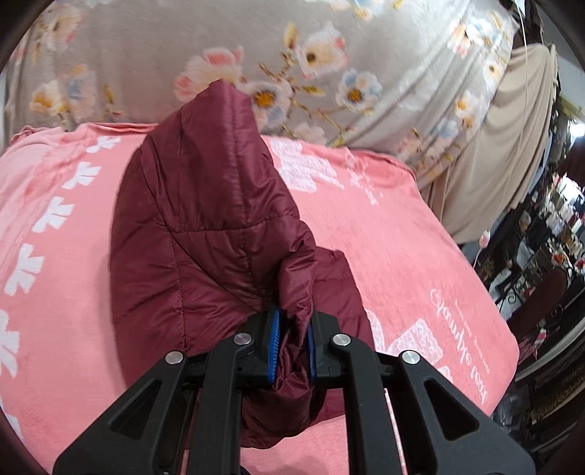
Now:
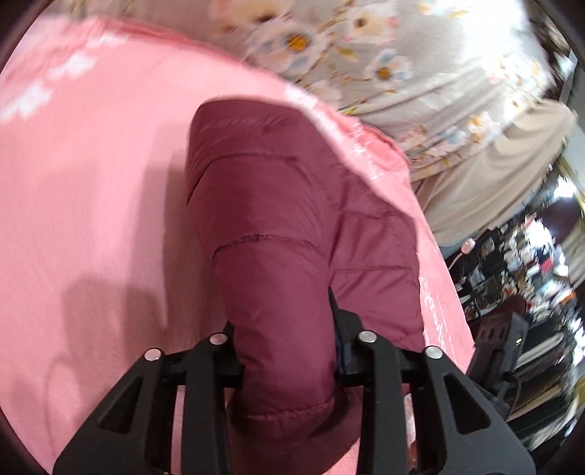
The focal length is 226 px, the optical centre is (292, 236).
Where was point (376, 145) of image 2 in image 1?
[373, 166]
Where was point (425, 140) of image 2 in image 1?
[420, 143]
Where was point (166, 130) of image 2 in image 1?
hidden
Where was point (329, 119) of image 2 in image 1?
[319, 158]
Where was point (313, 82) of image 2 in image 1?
[294, 128]
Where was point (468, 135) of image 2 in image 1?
[459, 122]
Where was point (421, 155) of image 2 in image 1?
[422, 160]
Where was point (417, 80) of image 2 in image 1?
[389, 88]
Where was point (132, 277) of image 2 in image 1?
hidden
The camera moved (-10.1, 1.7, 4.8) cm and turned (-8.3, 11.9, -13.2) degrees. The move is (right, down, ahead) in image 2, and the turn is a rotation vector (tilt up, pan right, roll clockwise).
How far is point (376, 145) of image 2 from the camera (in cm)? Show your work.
Same point in image 1: (373, 166)
Lens distortion: too large to triangulate
Estimated depth ≈ 72.8 cm
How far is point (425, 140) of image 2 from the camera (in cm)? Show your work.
Same point in image 1: (420, 143)
Lens distortion: too large to triangulate
Estimated depth ≈ 74.8 cm
